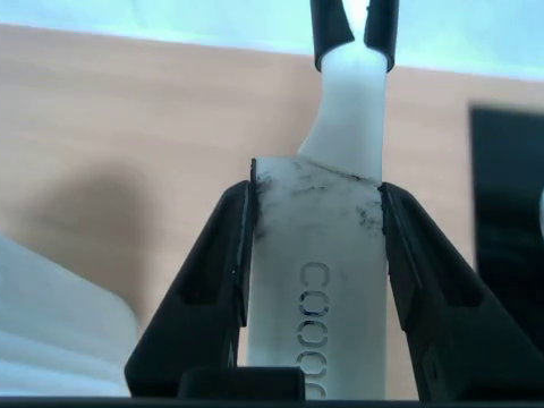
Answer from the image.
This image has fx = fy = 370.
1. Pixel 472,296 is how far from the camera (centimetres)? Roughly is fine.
About 8cm from the camera.
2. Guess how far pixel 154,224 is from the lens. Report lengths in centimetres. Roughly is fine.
Maybe 46cm.
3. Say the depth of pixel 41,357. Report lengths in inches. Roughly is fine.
Depth: 9in.
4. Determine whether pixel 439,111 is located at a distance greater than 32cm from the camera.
yes
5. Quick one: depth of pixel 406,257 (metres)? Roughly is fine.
About 0.10m from the camera.
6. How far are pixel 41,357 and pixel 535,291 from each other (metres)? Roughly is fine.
Roughly 0.45m in a straight line.
